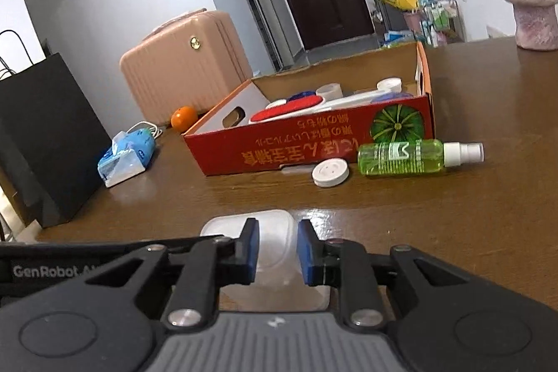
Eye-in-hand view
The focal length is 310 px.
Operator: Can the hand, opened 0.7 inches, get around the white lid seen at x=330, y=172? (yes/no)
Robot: no
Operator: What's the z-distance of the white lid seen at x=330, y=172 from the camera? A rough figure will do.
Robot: 13 inches
